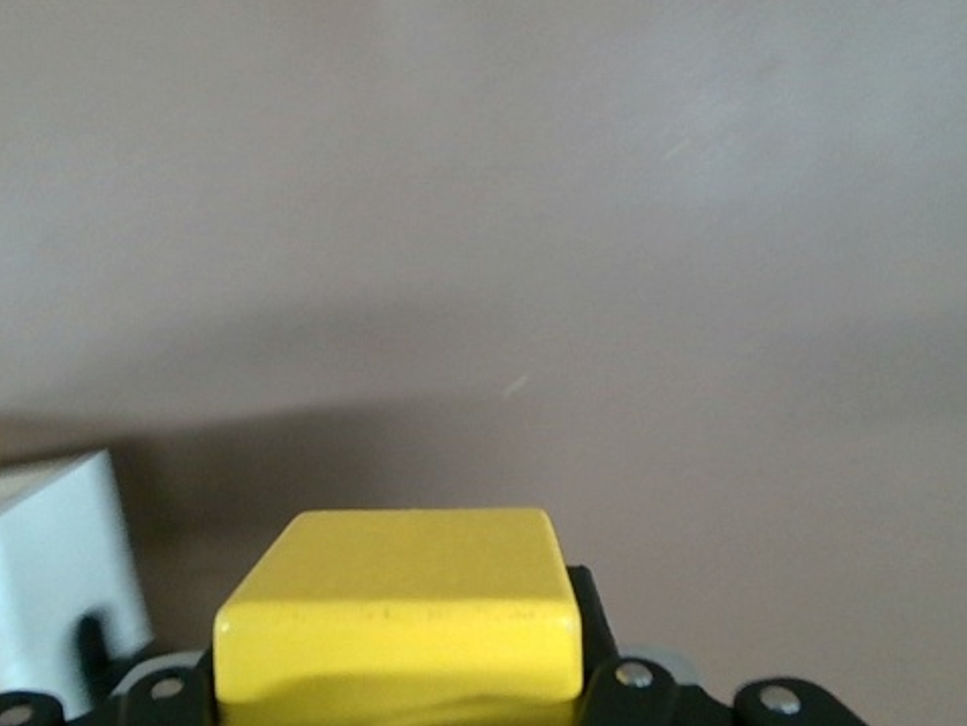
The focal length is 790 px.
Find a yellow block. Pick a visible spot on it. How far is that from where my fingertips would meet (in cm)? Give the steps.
Where the fingertips would meet: pixel (421, 603), depth: about 16.4 cm
Yellow block: pixel (398, 647), depth: about 10.6 cm
Forward = object depth - fingertip depth = 10.6 - 16.4 = -5.8 cm
Right of the fingertips: about 0.1 cm
Down from the fingertips: about -1.5 cm
Total distance = sqrt(forward^2 + right^2 + down^2) = sqrt((-5.8)^2 + 0.1^2 + (-1.5)^2) = 6.0 cm
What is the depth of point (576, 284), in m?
0.429
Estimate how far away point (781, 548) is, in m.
0.440
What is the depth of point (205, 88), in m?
0.425
